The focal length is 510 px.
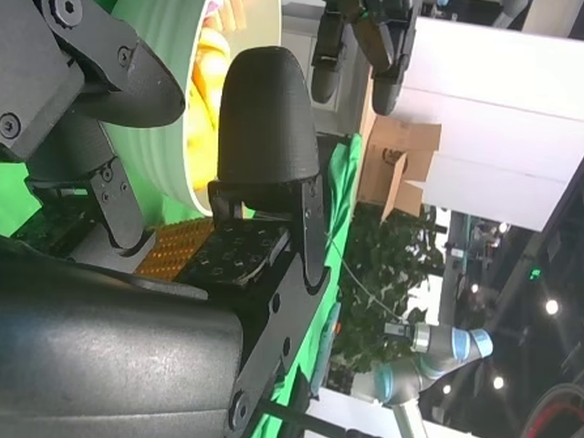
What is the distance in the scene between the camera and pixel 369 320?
4.48 meters

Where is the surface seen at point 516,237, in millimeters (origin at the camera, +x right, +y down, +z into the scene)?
(2260, 179, 5330)

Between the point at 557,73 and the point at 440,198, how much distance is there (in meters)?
0.87

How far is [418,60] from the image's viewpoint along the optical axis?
8.074ft

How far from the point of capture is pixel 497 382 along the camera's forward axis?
18.202ft

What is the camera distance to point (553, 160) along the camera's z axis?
262.6 centimetres

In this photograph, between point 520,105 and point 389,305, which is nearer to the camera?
point 520,105

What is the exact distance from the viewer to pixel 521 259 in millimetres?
5316

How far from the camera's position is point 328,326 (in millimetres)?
1828

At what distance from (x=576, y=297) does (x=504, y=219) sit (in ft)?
7.91

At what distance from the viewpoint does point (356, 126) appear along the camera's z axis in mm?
2413

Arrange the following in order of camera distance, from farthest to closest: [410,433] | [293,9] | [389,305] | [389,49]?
[389,305]
[293,9]
[410,433]
[389,49]

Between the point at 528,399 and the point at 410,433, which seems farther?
the point at 528,399

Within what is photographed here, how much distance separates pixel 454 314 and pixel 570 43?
3.88 metres

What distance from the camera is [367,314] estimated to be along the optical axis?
4.44 metres

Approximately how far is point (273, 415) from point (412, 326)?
21.71 inches

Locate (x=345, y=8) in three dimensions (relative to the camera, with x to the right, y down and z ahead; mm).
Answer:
(47, -187, 449)
